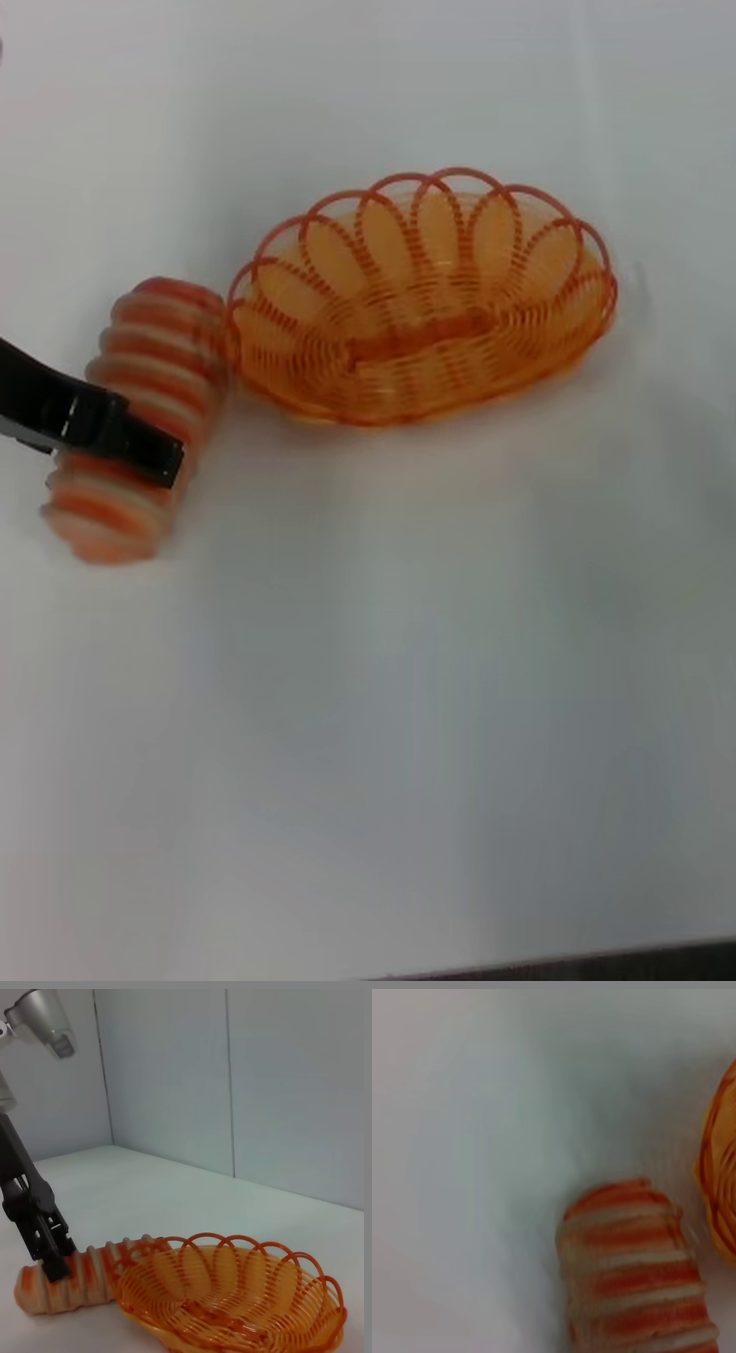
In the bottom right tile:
1. Compare the bread at (631, 1270) with the spot at (514, 1210): which one is closer to the camera?
The bread at (631, 1270).
2. The spot at (600, 1142) further away than the spot at (694, 1000)? Yes or no?
No.
3. Camera distance of the spot at (450, 1249)?
20.6 cm.
4. Distance of the spot at (629, 1068) from the lens?
26.6 cm.
5. What's the depth to the spot at (601, 1282)?
18.8 cm.
